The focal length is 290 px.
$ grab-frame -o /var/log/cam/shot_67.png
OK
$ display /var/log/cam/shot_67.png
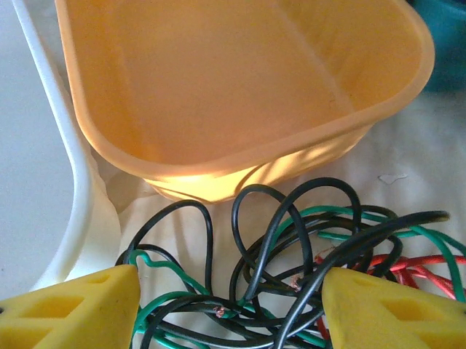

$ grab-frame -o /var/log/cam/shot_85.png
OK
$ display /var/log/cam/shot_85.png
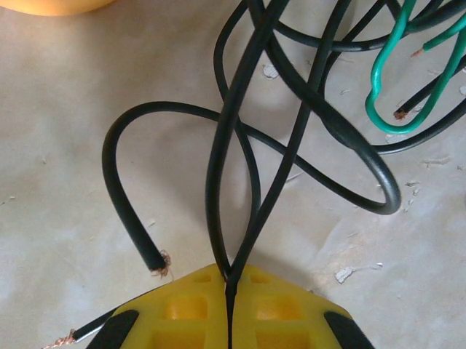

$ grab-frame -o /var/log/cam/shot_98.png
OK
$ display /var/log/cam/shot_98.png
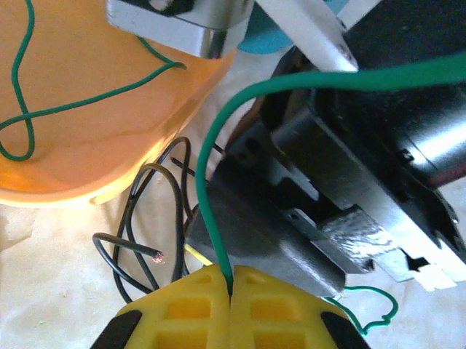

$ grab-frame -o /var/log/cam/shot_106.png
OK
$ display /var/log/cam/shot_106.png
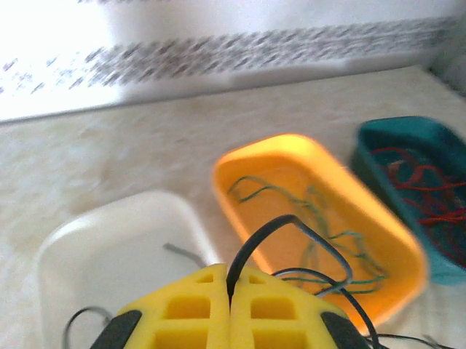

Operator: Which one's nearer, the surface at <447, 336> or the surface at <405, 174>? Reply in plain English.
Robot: The surface at <447, 336> sits closer.
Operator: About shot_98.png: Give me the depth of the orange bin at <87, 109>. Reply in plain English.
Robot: 19.3 centimetres, roughly.
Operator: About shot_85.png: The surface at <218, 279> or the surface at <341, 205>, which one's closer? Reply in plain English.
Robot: The nearer one is the surface at <218, 279>.
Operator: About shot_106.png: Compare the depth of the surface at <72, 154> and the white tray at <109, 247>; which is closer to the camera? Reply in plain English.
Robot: Pretty sure it's the white tray at <109, 247>.
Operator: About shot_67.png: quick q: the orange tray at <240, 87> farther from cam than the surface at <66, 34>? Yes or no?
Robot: yes
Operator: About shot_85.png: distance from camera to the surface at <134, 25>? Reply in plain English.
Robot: That's 10.7 centimetres.
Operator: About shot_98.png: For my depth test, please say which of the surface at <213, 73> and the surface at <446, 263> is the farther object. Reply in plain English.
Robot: Farther: the surface at <213, 73>
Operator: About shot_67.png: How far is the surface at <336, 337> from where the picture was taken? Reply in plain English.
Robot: That's 8.3 centimetres.
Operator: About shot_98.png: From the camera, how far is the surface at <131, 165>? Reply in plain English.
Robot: I'd estimate 13.9 centimetres.
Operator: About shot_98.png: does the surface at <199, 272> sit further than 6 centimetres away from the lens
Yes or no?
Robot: yes
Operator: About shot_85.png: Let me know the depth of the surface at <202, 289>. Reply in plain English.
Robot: Depth: 7.5 centimetres.
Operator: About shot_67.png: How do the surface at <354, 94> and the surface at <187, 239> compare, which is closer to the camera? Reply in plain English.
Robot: The surface at <187, 239> is the nearer one.
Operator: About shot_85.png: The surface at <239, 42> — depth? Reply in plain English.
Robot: Somewhere near 10.9 centimetres.
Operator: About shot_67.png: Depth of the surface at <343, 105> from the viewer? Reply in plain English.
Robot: Maybe 18.9 centimetres.
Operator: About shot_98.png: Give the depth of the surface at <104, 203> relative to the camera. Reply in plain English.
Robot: The camera is 18.0 centimetres from the surface at <104, 203>.
